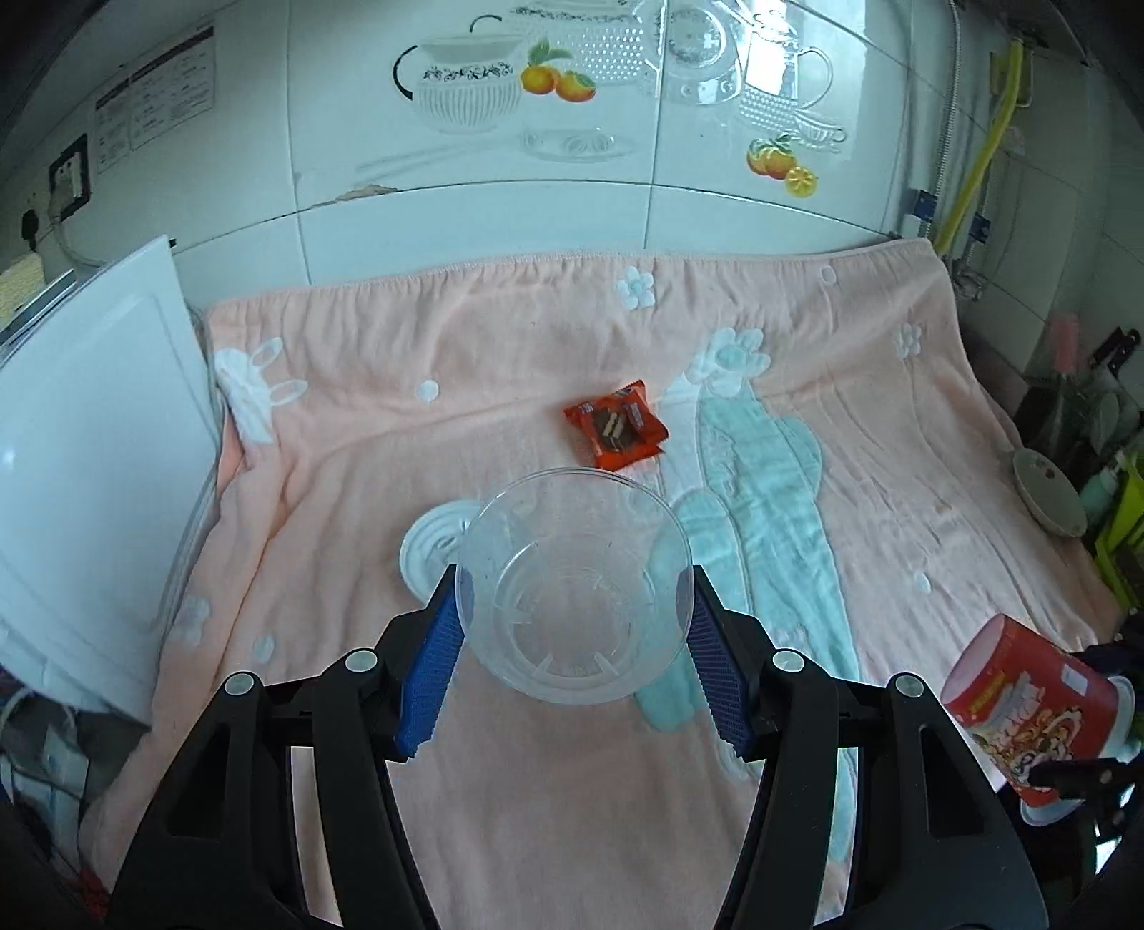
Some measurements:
<question>Before the grasp: does the orange snack wrapper fit within a 0.03 m grip aperture? True or false?</question>
<answer>false</answer>
<question>Estimate how far from the lens the orange snack wrapper is. Answer in a sentence.</question>
<answer>The camera's distance to the orange snack wrapper comes out to 0.386 m.</answer>
<question>Can you measure the pink blanket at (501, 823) to the white plastic lid at (433, 548)? Answer in a sentence.</question>
<answer>Between the pink blanket and the white plastic lid, the distance is 0.195 m.</answer>
